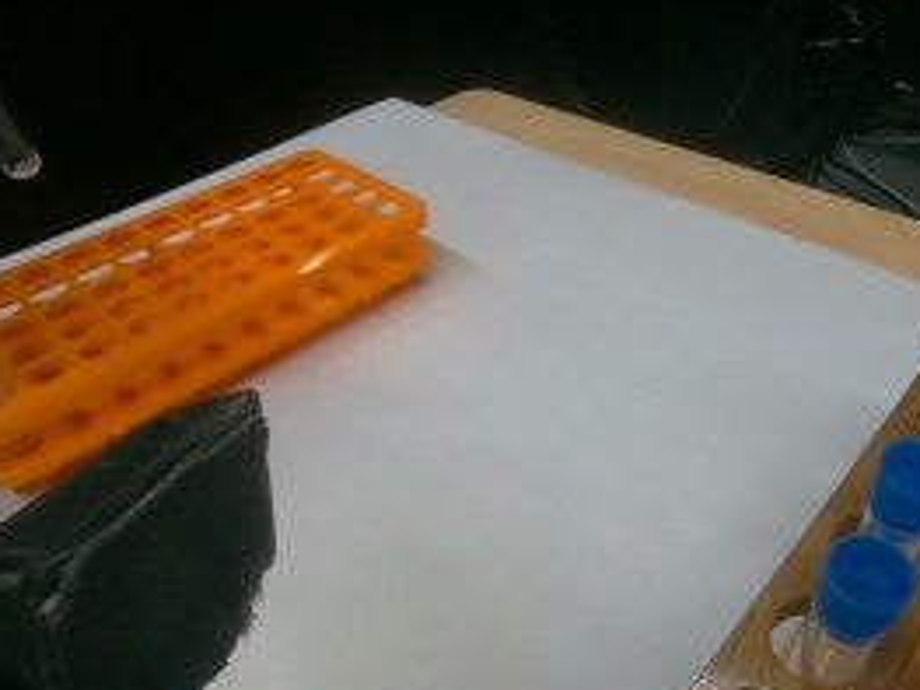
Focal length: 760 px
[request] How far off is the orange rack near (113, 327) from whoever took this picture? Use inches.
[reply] 13.7 inches, roughly.
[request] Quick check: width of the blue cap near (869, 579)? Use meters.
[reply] Approximately 0.015 meters.
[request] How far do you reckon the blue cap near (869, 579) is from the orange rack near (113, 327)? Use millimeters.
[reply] The distance is about 339 millimeters.
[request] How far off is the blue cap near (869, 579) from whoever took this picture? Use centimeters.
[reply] Somewhere near 14.4 centimeters.
